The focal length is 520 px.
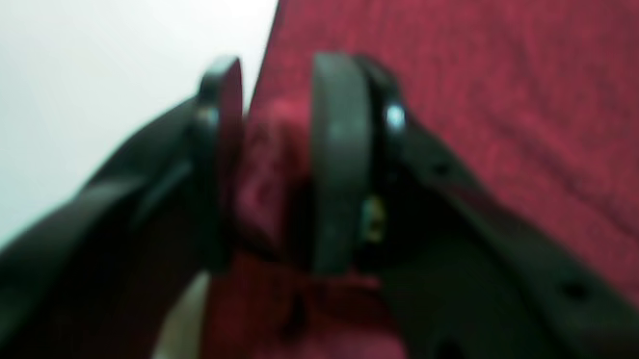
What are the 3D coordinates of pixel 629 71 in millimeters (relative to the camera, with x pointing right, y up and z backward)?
(123, 44, -213)

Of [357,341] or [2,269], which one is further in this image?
[357,341]

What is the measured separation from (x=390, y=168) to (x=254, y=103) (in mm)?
94

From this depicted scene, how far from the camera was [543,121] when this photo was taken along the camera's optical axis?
206mm

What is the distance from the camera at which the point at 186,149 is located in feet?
0.297

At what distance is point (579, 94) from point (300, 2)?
0.115 meters

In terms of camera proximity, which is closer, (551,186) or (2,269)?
(2,269)

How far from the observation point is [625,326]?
61 millimetres

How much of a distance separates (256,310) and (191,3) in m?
0.106

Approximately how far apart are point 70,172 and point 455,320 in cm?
13.6

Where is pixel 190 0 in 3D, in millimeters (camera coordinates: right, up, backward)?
(-45, 62, -174)

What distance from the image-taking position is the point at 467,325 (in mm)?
77

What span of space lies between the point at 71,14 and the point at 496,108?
15.7 cm

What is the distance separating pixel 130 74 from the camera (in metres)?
0.171

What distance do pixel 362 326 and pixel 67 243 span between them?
0.429ft

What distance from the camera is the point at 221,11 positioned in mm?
177

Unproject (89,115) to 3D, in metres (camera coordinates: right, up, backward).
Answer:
(-0.077, 0.021, -0.169)

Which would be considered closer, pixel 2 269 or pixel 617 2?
pixel 2 269

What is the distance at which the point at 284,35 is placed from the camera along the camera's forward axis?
18.2 cm

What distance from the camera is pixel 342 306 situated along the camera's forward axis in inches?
7.10

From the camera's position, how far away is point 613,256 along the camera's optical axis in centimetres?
21.5
